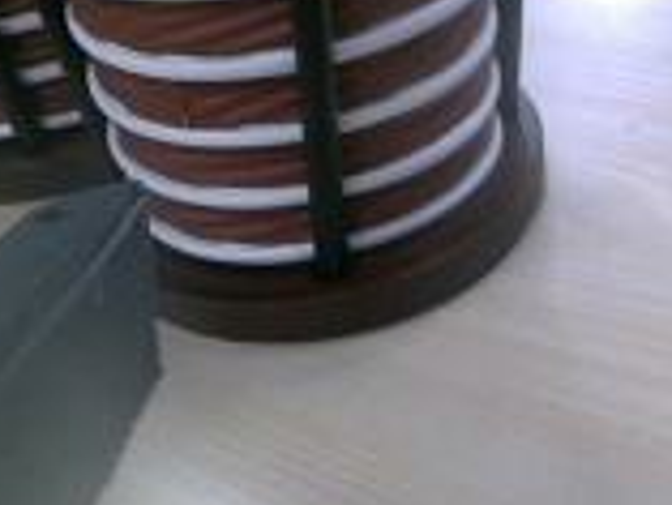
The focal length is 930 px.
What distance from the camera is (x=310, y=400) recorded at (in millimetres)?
181

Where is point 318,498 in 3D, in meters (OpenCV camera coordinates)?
(-0.002, 0.042, 0.164)

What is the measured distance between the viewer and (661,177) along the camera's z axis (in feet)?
0.701

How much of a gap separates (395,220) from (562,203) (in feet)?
0.157

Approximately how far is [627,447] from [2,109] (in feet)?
0.563

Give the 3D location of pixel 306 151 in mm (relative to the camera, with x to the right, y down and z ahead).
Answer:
(-5, -18, 169)

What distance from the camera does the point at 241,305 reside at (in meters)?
0.188

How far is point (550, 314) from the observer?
0.186 m

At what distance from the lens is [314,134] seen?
0.165 metres

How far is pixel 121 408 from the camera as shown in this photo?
93 millimetres

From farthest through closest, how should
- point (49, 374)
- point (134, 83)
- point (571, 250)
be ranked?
point (571, 250)
point (134, 83)
point (49, 374)

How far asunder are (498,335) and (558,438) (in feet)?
0.091

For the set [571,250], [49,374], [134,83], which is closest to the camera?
[49,374]

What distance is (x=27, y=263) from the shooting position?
0.271ft

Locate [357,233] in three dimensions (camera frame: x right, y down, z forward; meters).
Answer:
(0.005, -0.004, 0.188)

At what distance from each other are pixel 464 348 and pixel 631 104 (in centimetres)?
9.7

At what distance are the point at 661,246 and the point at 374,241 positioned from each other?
6.2cm

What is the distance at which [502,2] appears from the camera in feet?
0.669

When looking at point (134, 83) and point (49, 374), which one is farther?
point (134, 83)

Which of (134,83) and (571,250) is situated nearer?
(134,83)

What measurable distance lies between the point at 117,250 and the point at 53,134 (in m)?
0.172

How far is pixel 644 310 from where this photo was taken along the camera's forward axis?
0.601 ft
